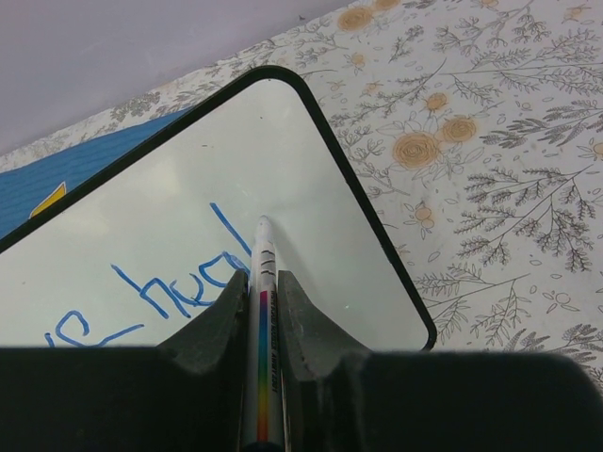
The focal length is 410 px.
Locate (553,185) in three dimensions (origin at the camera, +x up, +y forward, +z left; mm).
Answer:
(31, 327, -192)

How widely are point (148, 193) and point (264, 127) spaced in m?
0.064

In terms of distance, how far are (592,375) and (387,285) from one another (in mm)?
147

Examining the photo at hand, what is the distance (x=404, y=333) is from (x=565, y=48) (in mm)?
304

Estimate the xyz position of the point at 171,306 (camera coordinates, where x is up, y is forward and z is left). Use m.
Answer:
(-0.044, 0.218, 0.072)

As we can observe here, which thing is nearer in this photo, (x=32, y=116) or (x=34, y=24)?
(x=34, y=24)

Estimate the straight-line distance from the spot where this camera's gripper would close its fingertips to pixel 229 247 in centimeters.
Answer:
6.8

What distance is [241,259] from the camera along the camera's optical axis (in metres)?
0.215

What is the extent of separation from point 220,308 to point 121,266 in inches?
4.85

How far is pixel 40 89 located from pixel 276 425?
1.944ft

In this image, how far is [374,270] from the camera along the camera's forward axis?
23.5 cm

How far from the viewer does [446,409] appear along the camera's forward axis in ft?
0.104

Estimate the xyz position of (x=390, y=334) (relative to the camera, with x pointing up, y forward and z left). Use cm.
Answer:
(-6.8, 25.8, -5.5)

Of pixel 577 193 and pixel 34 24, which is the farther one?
pixel 34 24

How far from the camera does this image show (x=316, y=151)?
0.651 feet

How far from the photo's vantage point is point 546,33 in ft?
1.282

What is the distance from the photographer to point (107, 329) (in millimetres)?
216

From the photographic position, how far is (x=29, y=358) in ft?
0.104

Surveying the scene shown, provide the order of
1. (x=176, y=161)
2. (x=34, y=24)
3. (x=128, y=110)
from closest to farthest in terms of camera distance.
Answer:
1. (x=176, y=161)
2. (x=34, y=24)
3. (x=128, y=110)

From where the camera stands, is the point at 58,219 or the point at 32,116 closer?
the point at 58,219

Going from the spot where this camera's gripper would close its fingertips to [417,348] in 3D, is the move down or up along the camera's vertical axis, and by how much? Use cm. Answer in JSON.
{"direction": "down", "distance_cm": 6.0}

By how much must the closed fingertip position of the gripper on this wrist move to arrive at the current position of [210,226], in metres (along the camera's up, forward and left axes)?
(0.020, 0.056, 0.033)

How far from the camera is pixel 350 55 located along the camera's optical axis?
0.454m

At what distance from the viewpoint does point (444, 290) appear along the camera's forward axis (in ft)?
1.037

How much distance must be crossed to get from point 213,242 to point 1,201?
1.533 feet

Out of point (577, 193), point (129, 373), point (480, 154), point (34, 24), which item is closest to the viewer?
point (129, 373)

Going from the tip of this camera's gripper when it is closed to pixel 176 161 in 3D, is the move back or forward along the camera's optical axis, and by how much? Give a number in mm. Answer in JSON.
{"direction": "forward", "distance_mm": 41}
